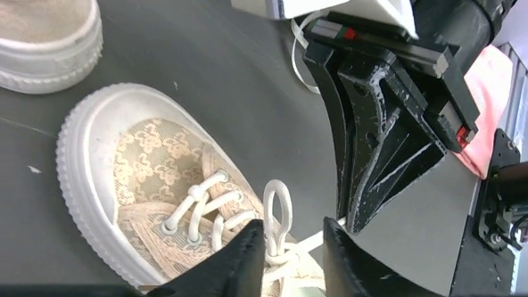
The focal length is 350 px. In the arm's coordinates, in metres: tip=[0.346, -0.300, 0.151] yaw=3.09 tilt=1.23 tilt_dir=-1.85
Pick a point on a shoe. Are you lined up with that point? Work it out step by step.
Shoe: at (155, 194)
Spot straight below the gripper: (199, 252)
Offset right in the picture ≈ -0.042 m
Offset up in the picture ≈ 0.031 m
Picture right, in the arm's axes = (cos(yaw), sin(yaw)) = (cos(3.09), sin(3.09)) = (-0.999, 0.052)
Picture up, in the arm's axes = (-sin(yaw), cos(yaw)) = (-0.052, -0.999)
Move = offset right * picture right + offset up * picture up = -0.042 * (-0.999, 0.052) + 0.031 * (-0.052, -0.999) = (0.040, -0.033) m
New position = tip + move = (0.346, -0.300) + (0.040, -0.033) = (0.386, -0.333) m
Distance to move = sqrt(0.040^2 + (-0.033)^2) = 0.052 m
Lined up (within 0.02 m)? 0.052 >= 0.02, so no
